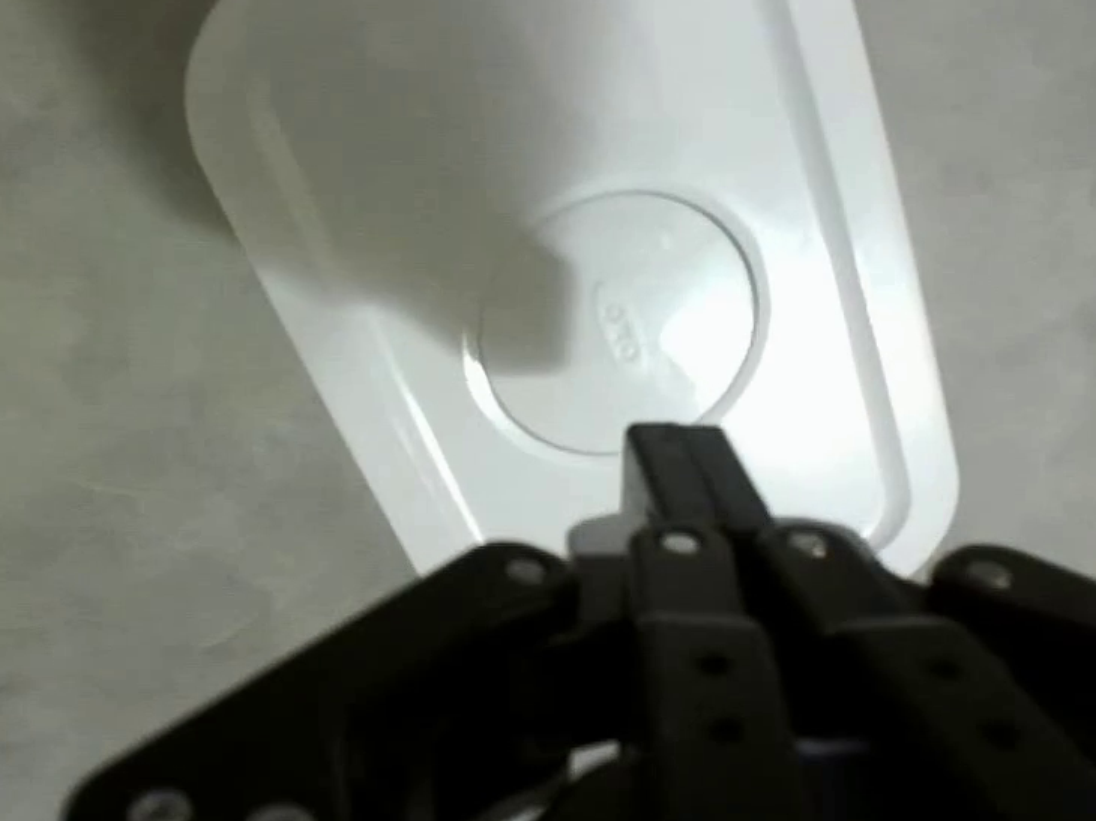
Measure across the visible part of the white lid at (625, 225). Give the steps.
Actual size ≈ 10.9 cm
Opposite edges: (276, 310), (891, 162)
Apparent size = √((891 - 276)² + (310 - 162)²) = 633 px
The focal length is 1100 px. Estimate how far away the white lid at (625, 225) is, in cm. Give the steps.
Depth = focal length × actual size / apparent size = 1100 × 10.9 / 633 = 18.9 cm
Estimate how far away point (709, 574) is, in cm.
12.2
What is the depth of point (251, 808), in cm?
8.6
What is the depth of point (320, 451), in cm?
39.1
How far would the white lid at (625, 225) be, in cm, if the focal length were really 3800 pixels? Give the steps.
Depth = focal length × actual size / apparent size = 3800 × 10.9 / 633 = 65.4 cm
